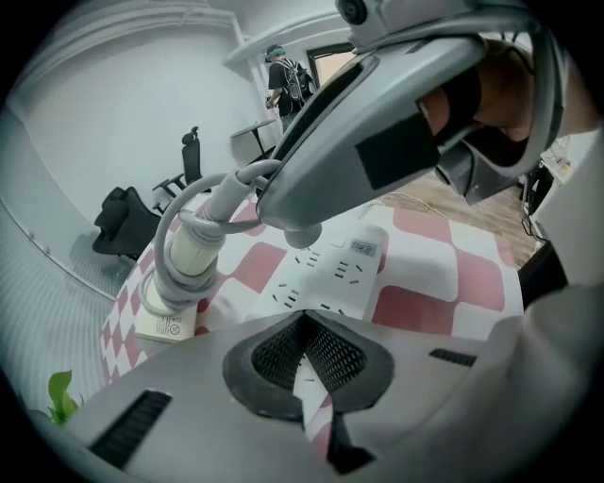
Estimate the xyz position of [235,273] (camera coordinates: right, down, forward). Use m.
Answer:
(-0.093, 0.044, 0.183)

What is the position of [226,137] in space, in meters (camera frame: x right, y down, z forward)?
(-1.339, -1.830, 1.990)

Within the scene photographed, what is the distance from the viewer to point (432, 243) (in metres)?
0.143

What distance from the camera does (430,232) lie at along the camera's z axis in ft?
0.503

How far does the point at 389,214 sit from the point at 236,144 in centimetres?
302.4

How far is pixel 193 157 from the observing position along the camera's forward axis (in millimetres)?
1265

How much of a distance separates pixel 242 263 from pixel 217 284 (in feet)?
0.153

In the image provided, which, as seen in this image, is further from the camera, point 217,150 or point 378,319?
point 217,150

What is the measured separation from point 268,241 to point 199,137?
2.613m

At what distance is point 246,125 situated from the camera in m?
2.234

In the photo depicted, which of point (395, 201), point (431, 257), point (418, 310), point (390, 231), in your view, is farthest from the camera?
point (395, 201)

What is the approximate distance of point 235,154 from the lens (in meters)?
2.276

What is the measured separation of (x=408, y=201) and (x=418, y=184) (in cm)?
42.3

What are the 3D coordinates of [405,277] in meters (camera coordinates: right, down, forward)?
(0.111, 0.040, 0.132)

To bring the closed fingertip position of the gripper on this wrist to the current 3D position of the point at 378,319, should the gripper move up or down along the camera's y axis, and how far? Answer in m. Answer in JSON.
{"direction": "down", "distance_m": 0.022}

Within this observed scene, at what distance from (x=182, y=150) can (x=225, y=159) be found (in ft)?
2.827

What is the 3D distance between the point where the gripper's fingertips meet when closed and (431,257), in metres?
0.151

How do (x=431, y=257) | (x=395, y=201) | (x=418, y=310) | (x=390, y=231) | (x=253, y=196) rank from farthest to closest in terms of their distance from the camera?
(x=395, y=201) → (x=253, y=196) → (x=390, y=231) → (x=431, y=257) → (x=418, y=310)

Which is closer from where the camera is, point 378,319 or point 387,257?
point 378,319

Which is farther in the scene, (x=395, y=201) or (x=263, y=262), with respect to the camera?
(x=395, y=201)

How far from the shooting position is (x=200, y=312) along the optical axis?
15.8cm

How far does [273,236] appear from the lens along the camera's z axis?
0.207m

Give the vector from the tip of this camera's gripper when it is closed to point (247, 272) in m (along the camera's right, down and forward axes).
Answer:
(-0.082, -0.012, 0.070)

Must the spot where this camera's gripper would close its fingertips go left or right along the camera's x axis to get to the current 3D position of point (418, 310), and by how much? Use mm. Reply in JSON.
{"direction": "right", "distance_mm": 106}

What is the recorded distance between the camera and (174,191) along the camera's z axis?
1.546m

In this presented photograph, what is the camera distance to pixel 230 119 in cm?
189.7

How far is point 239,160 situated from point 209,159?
25.14 inches
